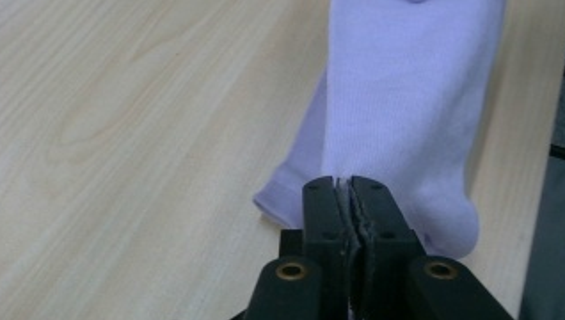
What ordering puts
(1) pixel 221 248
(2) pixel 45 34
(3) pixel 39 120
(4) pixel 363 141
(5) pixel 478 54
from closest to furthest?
(4) pixel 363 141 → (5) pixel 478 54 → (1) pixel 221 248 → (3) pixel 39 120 → (2) pixel 45 34

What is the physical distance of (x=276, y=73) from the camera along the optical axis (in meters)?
0.252

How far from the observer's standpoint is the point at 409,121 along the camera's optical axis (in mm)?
122

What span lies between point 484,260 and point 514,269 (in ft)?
0.050

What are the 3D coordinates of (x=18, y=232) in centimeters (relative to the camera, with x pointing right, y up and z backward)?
(-13.6, -3.8, -20.7)

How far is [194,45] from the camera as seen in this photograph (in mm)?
268

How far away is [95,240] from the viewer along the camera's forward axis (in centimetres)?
20.2

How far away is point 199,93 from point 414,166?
16.2cm

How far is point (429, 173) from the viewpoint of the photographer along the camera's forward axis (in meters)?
0.133

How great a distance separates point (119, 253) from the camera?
19.9 centimetres

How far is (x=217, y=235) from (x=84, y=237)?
68 millimetres

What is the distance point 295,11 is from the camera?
0.281 m

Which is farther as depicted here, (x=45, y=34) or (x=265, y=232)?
(x=45, y=34)

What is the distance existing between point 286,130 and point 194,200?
0.066 m

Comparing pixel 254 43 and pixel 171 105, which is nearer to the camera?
pixel 171 105

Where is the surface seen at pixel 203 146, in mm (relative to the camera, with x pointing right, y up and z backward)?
(-45, 7, -228)

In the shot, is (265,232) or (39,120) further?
(39,120)

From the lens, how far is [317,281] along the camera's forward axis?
0.066 meters

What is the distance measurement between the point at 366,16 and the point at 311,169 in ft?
0.277

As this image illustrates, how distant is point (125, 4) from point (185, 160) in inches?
5.59

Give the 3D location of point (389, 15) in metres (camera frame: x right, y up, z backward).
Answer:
(0.046, 0.061, -0.164)

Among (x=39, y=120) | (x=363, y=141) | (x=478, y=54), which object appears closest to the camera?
(x=363, y=141)

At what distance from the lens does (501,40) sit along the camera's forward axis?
0.845ft
